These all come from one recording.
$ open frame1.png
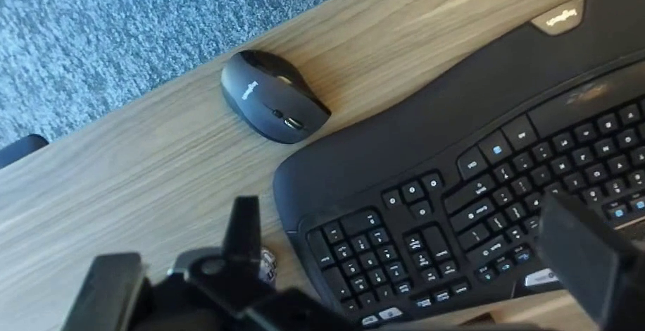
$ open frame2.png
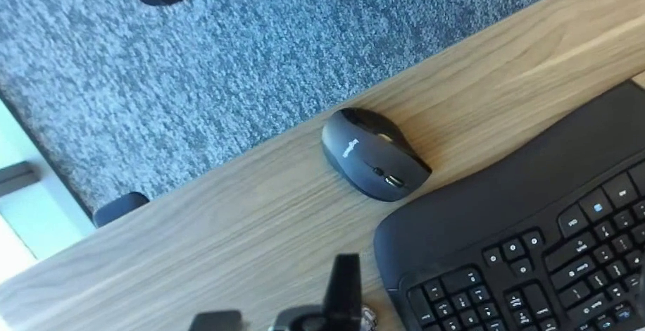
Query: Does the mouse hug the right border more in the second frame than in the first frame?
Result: Yes
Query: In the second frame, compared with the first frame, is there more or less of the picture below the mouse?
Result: Less
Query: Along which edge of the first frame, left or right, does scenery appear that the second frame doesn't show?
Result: Right
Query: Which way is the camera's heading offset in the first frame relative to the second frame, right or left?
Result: Right
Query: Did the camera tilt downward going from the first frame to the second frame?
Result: No
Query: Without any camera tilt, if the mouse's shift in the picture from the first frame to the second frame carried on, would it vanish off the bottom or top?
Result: Bottom
